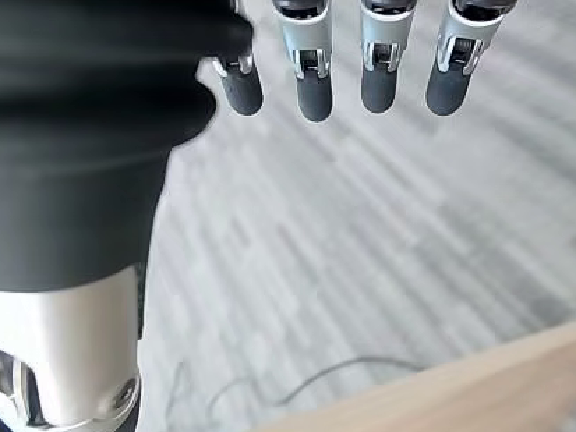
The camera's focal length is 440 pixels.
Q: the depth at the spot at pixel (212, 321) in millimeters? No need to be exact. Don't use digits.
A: one thousand four hundred sixty-two millimetres
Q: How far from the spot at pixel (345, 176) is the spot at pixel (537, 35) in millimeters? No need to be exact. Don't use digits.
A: four hundred fifty-nine millimetres
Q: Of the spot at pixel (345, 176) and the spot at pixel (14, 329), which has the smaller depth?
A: the spot at pixel (14, 329)
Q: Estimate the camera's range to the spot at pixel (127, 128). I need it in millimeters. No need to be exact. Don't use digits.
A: forty-nine millimetres
